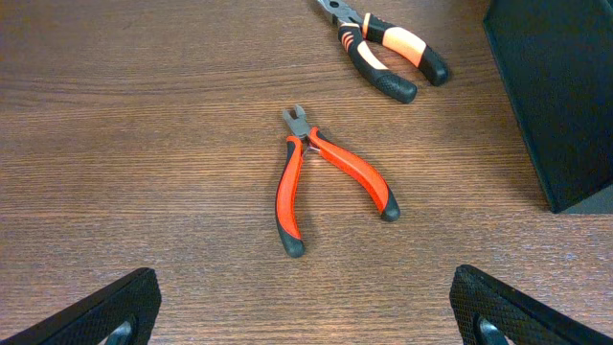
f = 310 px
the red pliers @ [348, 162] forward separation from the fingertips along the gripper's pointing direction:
114 mm
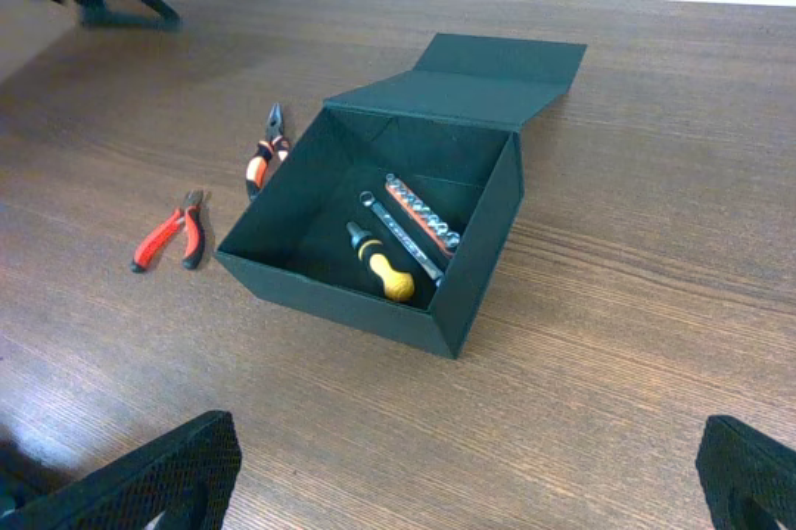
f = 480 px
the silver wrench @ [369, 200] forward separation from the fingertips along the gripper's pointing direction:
391 mm
